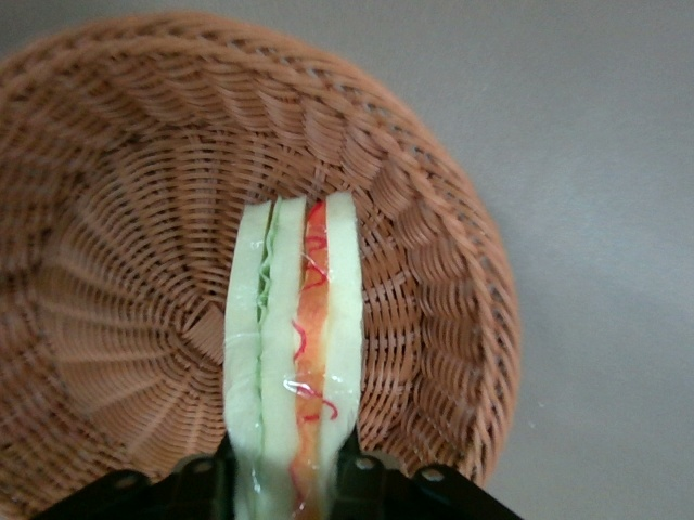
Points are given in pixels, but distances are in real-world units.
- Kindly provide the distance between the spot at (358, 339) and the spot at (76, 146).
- 167 millimeters.
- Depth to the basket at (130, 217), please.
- 215 millimeters.
